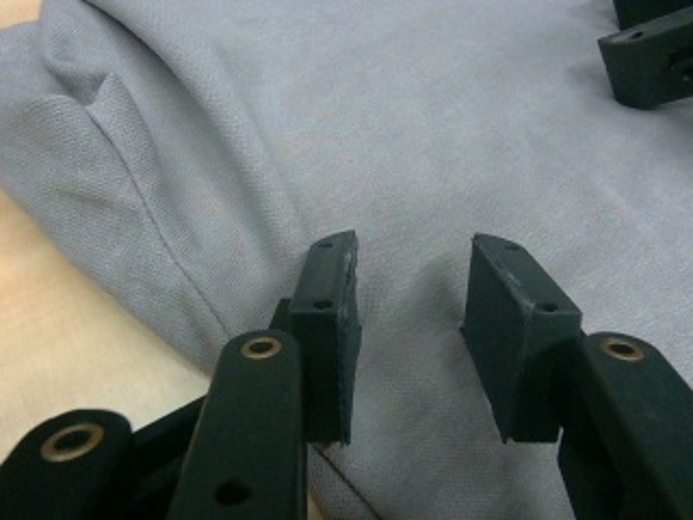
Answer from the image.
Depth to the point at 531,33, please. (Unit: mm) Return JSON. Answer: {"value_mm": 167}
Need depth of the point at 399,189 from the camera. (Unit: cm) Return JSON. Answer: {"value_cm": 12.8}
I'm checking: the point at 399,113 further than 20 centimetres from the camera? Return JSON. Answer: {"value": false}
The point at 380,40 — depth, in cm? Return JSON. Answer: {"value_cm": 16.0}
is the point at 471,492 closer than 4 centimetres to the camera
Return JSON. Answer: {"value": false}
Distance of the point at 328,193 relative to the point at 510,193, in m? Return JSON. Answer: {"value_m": 0.053}
